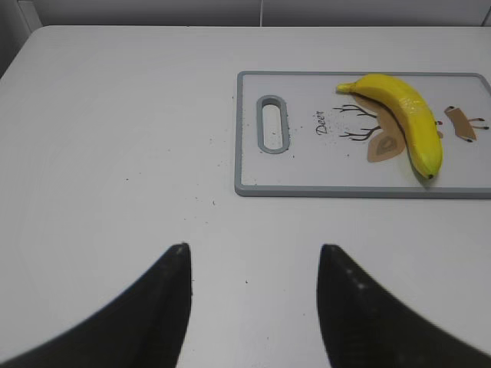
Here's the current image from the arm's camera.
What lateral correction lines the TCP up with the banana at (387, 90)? Right by 178 millimetres
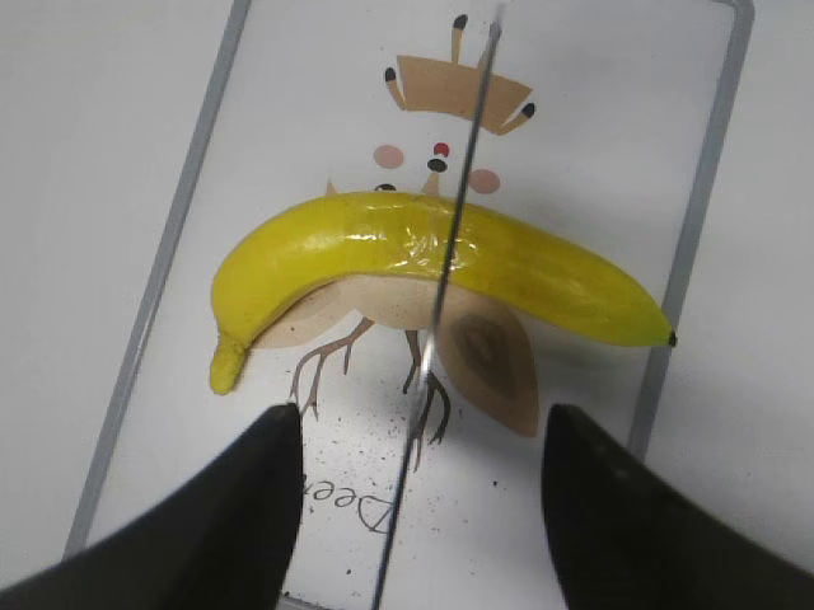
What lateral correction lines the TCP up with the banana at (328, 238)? Left by 34 millimetres
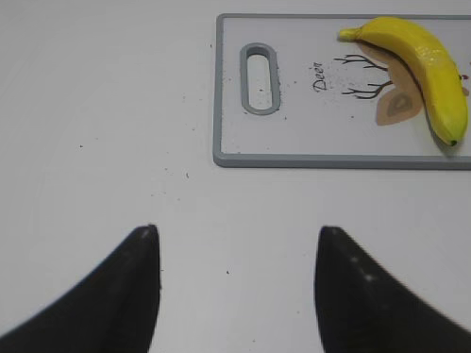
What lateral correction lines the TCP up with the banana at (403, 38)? Right by 180 millimetres
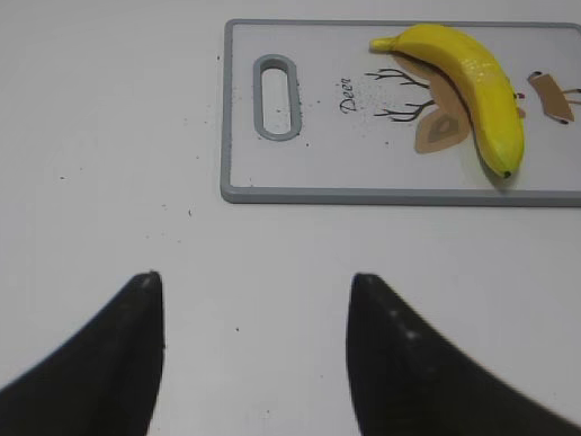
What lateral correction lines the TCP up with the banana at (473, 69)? Right by 189 millimetres
